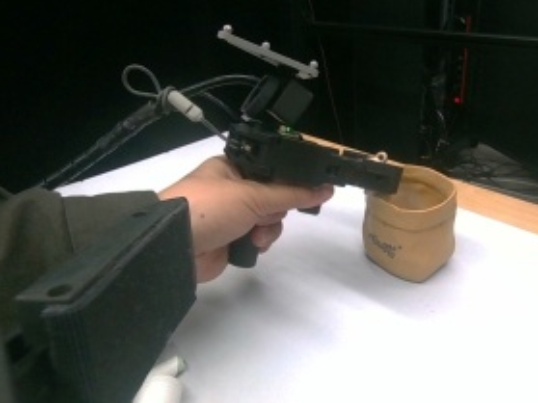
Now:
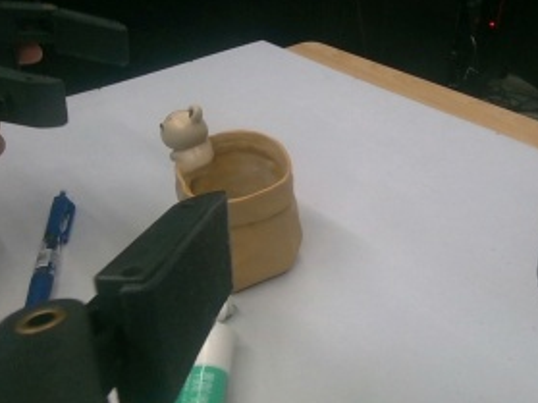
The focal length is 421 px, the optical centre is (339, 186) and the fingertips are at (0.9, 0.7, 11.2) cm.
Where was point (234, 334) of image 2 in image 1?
[183, 386]
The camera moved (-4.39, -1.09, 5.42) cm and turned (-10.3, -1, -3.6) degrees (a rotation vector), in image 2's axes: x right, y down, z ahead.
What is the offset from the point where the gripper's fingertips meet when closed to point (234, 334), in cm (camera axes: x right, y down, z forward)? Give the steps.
In image 1: (183, 386)
Lens distortion: small
Corrected for the turn = (183, 386) rotated by (10.3, 1, 3.6) degrees = (192, 290)
Parallax in y = 290 - 334 = -44 px
Pixels from centre = 290 - 186 = 104 px
Depth = (focal length × move down - pixels from centre × move ahead) / parallax = (421 × (-1.09) - 104 × 5.42) / (-44) = (-458.89 - 563.68) / (-44) = -1022.57 / (-44) = 23.2 cm
Right of the camera = (x - centre x) × depth / focal length = (234 - 339) × 23.2 / 421 = -5.8 cm
Down from the camera = (y - centre y) × depth / focal length = (334 - 186) × 23.2 / 421 = 8.2 cm
From the fingertips = (right, down, depth) - fingertips = (-5.8, 8.2, 23.2) - (0.9, 0.7, 11.2) = (-6.7, 7.5, 12.0) cm
Is that point where the fingertips would close? no
